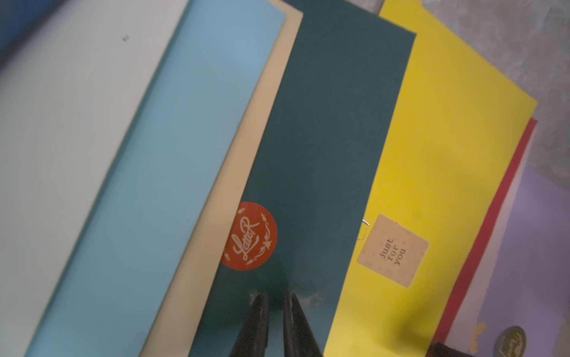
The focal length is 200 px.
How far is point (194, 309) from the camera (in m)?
0.086
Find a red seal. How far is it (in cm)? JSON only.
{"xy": [252, 239], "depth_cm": 8.9}
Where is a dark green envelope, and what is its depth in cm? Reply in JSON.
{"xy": [315, 164], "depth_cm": 9.5}
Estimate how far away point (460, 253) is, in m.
0.119
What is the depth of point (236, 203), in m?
0.087
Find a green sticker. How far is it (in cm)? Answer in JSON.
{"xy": [509, 345], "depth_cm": 13.2}
